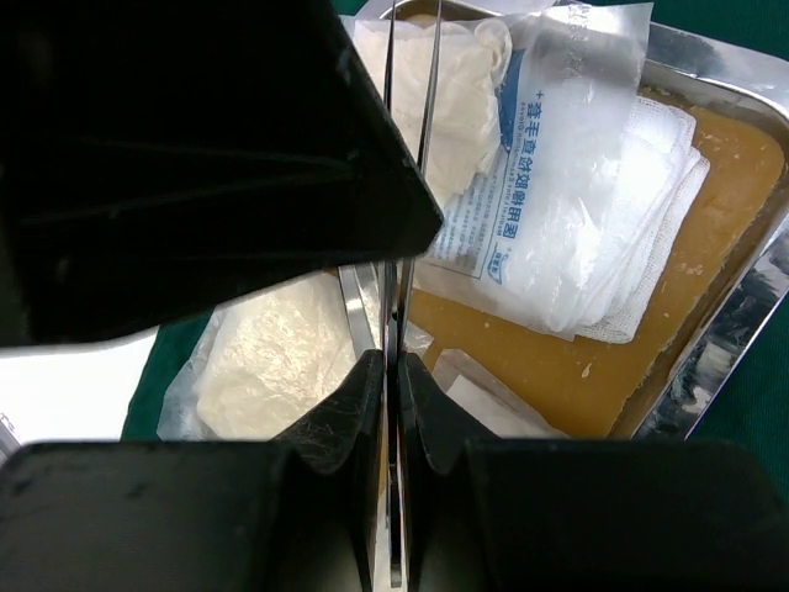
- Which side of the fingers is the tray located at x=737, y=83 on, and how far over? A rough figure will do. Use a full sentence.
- The TCP must translate sideways to align with the tray located at x=737, y=83, by 11 cm to the right.
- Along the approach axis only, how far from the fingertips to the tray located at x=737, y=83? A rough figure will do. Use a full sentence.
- Projected onto the approach axis, the distance from the fingertips to the tray located at x=737, y=83 comes to 6 cm.
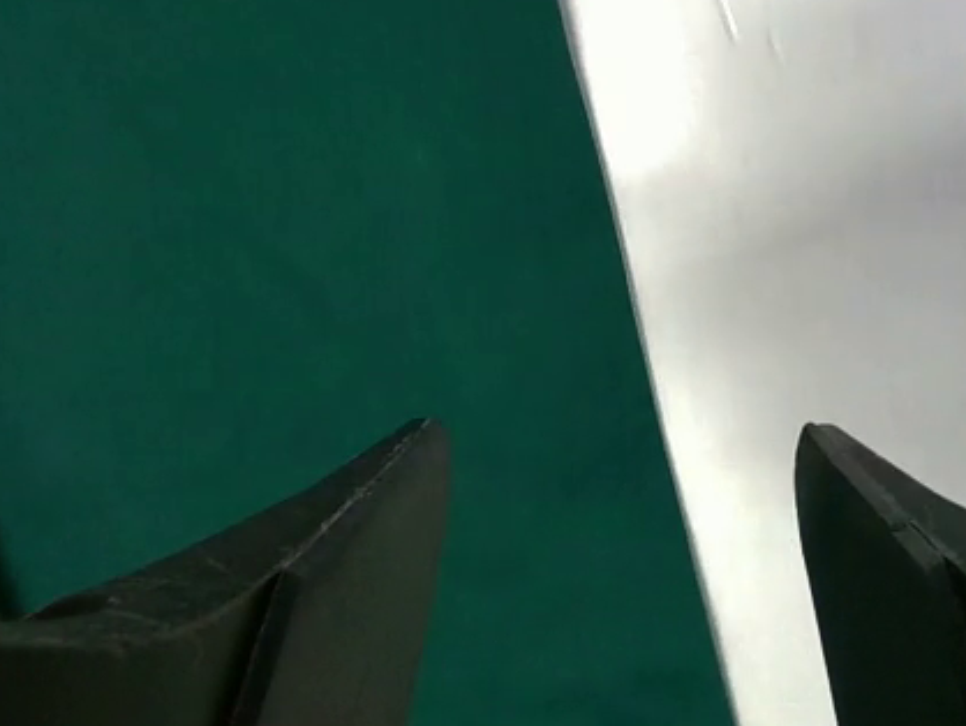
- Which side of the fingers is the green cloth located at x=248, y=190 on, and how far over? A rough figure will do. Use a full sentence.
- The TCP must translate sideways to align with the green cloth located at x=248, y=190, by 9 cm to the left.
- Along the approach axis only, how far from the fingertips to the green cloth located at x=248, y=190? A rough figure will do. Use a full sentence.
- Projected onto the approach axis, the distance from the fingertips to the green cloth located at x=248, y=190 comes to 9 cm.
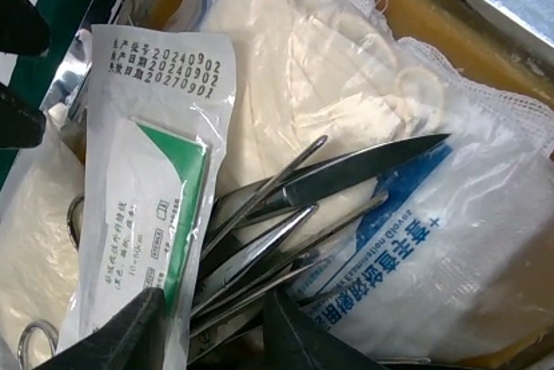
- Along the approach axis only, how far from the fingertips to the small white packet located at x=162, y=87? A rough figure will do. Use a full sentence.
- Projected onto the approach axis, the distance from the fingertips to the small white packet located at x=162, y=87 comes to 4 cm.
